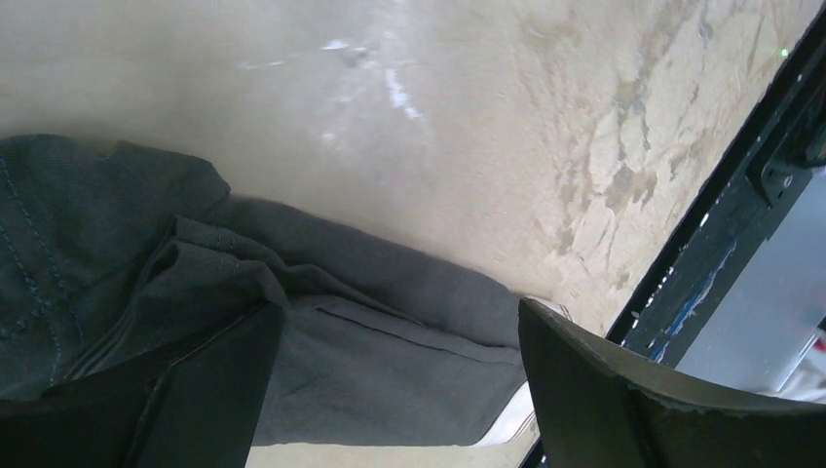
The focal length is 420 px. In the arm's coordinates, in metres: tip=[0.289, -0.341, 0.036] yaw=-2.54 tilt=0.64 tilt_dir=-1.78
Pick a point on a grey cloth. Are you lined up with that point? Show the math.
Grey cloth: pixel (138, 253)
Spot straight below the gripper: (373, 278)
Gap right in the image ≈ -0.073 m
Gap up in the image ≈ 0.030 m
Image right, in the arm's axes = (cos(yaw), sin(yaw)) = (cos(-2.54), sin(-2.54)) = (-0.824, -0.566)
Image up, in the arm's axes = (-sin(yaw), cos(yaw)) = (0.566, -0.824)
Move = gap right · image right + gap up · image up = -0.073 · (-0.824, -0.566) + 0.030 · (0.566, -0.824) = (0.077, 0.017) m
New position = tip + move = (0.289, -0.341) + (0.077, 0.017) = (0.366, -0.324) m
Length of the move = √(0.077² + 0.017²) = 0.079 m
Lined up (within 0.02 m)? 0.079 ≥ 0.02, so no
